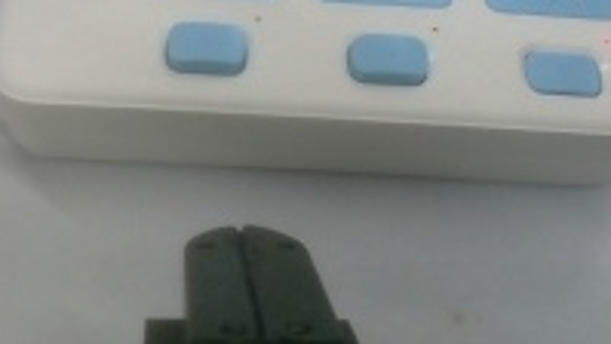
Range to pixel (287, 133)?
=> That's 15.9 cm.
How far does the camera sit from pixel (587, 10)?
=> 18.1 cm.
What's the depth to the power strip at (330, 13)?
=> Close to 16.5 cm.
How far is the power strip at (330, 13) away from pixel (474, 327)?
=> Best guess: 8.4 cm.
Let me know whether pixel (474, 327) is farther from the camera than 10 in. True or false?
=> False
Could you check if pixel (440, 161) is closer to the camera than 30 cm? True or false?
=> True
